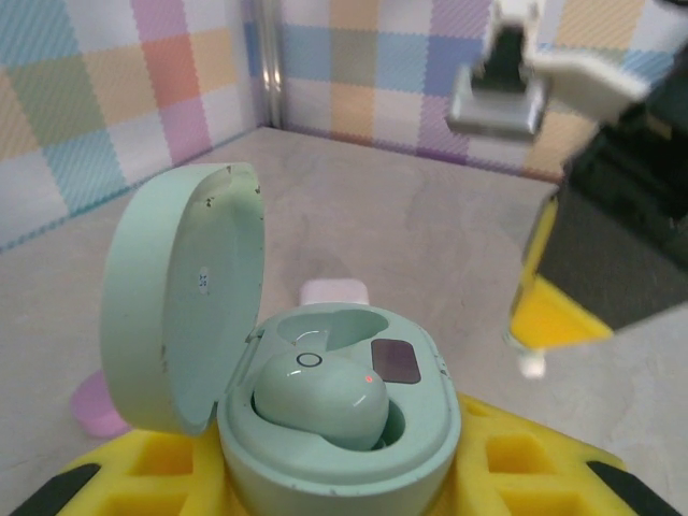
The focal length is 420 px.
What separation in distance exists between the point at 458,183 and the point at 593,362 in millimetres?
323

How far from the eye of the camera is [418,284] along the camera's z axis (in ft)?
1.336

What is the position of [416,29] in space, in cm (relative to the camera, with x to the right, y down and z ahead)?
(12.1, -35.4, 64.6)

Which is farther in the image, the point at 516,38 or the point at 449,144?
the point at 449,144

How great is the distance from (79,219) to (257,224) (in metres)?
0.513

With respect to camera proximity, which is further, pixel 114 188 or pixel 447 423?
pixel 114 188

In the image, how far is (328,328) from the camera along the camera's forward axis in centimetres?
9.7

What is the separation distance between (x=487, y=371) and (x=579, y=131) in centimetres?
45.8

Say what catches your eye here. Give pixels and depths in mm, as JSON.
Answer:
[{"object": "small white case", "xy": [334, 294], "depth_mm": 373}, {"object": "mint green charging case", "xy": [312, 470], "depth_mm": 53}]

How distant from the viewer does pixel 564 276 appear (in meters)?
0.159

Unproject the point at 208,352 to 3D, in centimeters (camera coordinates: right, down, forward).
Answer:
(-2.3, 1.6, 7.4)

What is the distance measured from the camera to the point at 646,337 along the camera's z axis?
348mm

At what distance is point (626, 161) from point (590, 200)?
0.018 m

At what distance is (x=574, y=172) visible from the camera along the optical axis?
0.160m

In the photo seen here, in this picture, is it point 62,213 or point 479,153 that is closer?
point 62,213

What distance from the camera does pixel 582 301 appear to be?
157 millimetres

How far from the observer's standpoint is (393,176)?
60.6 centimetres

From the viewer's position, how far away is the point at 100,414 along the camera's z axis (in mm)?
265
